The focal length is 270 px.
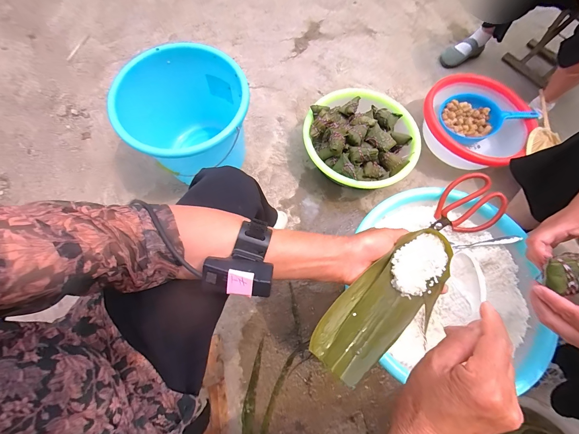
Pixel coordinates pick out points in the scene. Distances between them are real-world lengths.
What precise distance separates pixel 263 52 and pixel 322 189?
2.213ft

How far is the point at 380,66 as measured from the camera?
1143 mm

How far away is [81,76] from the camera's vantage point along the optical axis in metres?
1.08

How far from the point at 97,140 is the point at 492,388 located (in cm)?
118.3

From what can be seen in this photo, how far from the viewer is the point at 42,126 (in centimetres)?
93.7

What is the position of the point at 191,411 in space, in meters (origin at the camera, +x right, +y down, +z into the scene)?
(-0.125, 0.248, 0.345)

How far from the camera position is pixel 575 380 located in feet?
1.82

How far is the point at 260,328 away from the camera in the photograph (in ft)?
2.49

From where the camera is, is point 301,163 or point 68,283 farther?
point 301,163

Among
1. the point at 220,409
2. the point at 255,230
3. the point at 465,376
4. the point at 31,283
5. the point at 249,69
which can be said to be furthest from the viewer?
the point at 249,69

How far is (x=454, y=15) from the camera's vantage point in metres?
1.25

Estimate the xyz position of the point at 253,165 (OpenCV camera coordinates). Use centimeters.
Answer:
(-12.3, -17.7, 93.3)

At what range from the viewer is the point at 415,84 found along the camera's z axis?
1.09 m

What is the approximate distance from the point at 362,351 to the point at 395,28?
4.956ft

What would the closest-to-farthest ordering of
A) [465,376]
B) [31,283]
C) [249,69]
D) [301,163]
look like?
1. [31,283]
2. [465,376]
3. [301,163]
4. [249,69]

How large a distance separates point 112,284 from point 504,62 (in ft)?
5.42

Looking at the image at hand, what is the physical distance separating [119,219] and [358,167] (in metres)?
0.68

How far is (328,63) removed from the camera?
1.15 metres

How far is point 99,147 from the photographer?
3.106 feet

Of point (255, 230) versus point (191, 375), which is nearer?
point (255, 230)

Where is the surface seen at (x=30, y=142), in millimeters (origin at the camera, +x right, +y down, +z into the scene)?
(-873, -253, 913)

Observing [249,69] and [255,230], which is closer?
[255,230]

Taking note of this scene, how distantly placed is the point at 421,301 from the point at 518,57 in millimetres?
1454
